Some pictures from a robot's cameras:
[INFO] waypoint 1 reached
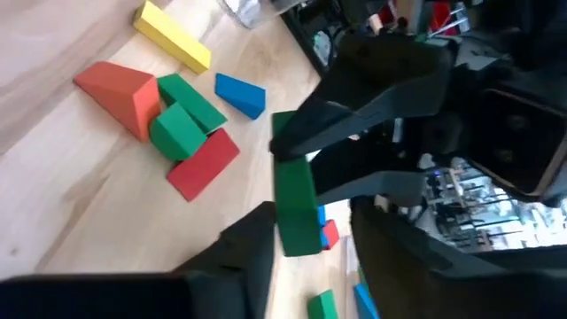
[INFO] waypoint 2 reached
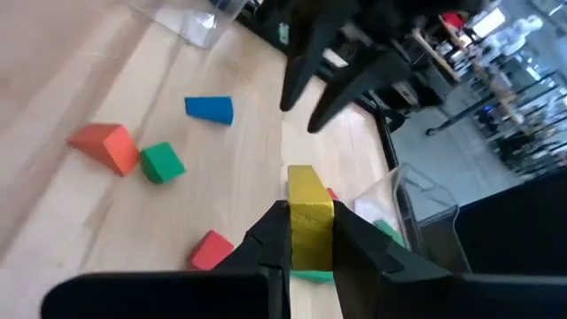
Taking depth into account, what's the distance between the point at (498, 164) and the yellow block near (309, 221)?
I'd say 6332 millimetres.
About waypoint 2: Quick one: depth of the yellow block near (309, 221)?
94 millimetres from the camera.
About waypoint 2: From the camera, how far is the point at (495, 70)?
That's 3121 millimetres.
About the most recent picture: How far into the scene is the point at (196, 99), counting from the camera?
Its depth is about 377 millimetres.
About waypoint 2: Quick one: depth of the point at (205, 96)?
Approximately 401 millimetres.
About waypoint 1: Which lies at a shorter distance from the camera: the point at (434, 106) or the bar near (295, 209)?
It looks like the bar near (295, 209) is nearer.
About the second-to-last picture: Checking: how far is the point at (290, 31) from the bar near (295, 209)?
Approximately 509 millimetres.
